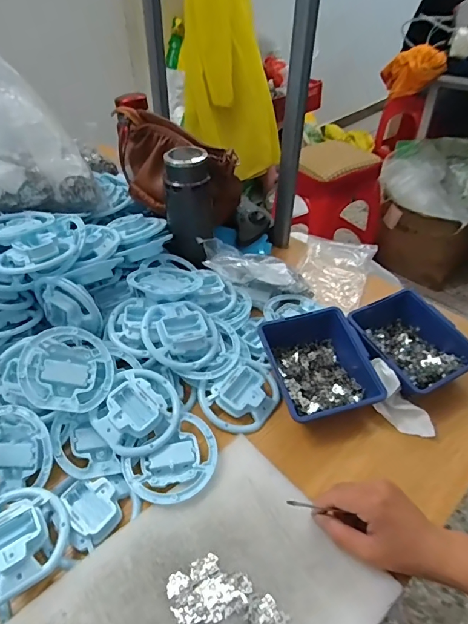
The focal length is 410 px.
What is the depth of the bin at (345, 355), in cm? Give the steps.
Edges: (303, 313), (340, 413)
Physical size ≈ 13.9 cm
Apparent size = √((340 - 303)² + (413 - 313)²) = 107 px
Depth = focal length × physical size / apparent size = 410 × 13.9 / 107 = 53.3 cm
